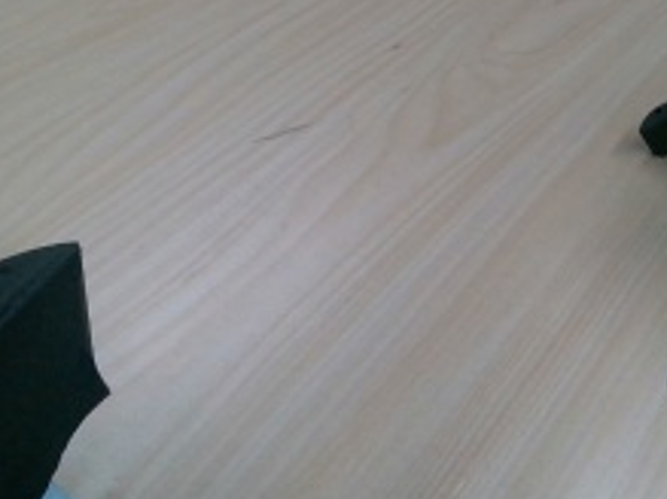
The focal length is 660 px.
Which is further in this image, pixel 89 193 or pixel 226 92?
pixel 226 92

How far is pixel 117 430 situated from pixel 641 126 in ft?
0.854

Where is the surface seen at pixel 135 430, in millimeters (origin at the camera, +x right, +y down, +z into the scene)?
(-64, 58, 213)

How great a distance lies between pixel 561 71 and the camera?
1.167 ft

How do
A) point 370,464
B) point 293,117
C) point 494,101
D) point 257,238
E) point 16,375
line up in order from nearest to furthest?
1. point 16,375
2. point 370,464
3. point 257,238
4. point 293,117
5. point 494,101

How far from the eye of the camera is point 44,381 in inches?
3.15

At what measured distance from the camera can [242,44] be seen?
1.141ft

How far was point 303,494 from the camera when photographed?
0.206 metres

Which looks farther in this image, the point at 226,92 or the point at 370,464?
the point at 226,92

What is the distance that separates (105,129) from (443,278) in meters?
0.166

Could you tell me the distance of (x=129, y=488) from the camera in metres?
0.202

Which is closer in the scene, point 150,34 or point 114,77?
point 114,77

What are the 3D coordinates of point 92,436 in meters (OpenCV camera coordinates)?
(-0.077, 0.060, 0.211)

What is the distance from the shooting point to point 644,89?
1.154ft

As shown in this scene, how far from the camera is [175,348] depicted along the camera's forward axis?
23.3 cm

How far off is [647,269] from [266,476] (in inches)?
6.94

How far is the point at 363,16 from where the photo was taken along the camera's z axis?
14.63 inches

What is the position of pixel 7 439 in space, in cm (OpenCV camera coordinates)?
(-3.6, 2.1, 7.2)

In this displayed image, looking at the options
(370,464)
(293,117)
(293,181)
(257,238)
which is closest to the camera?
(370,464)

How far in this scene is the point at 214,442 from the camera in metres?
0.213

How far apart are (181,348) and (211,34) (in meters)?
0.191

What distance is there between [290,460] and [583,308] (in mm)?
129

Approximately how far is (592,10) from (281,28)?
189 millimetres
